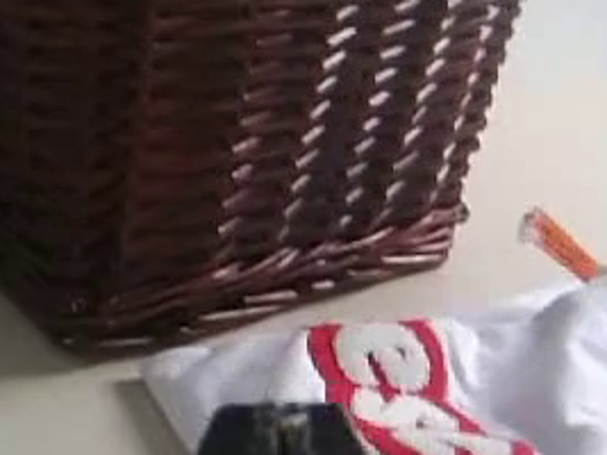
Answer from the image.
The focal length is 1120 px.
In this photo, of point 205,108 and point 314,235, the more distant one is point 314,235.
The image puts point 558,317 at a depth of 0.541 m.
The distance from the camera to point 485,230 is 0.735 m.
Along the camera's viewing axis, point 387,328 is 0.513 m out.
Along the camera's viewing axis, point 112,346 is 0.525 m out.
